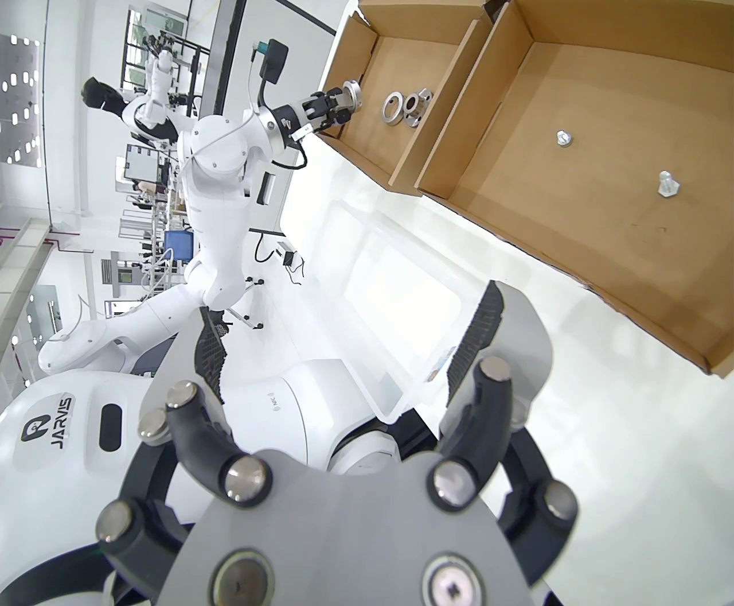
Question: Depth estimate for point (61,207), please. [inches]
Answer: The camera is 184.5 in from point (61,207).

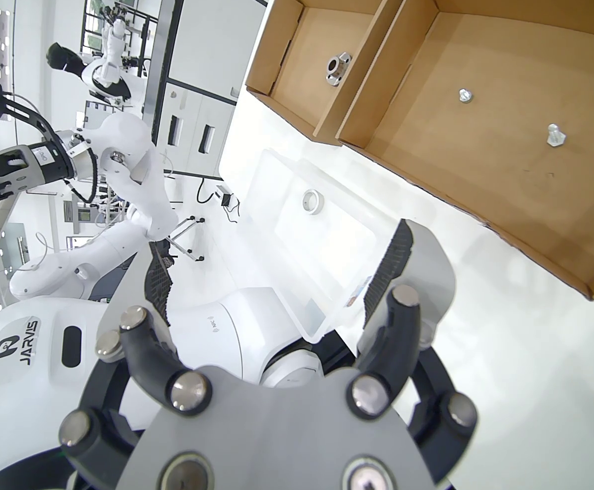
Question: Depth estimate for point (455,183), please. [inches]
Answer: The camera is 11.6 in from point (455,183).

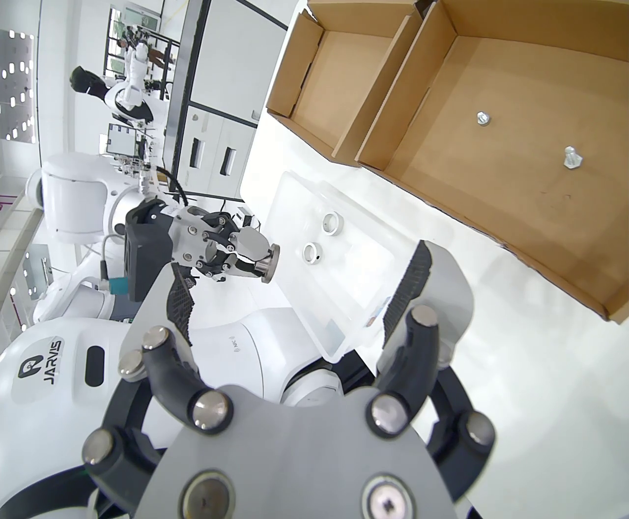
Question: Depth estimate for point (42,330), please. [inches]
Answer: The camera is 13.6 in from point (42,330).

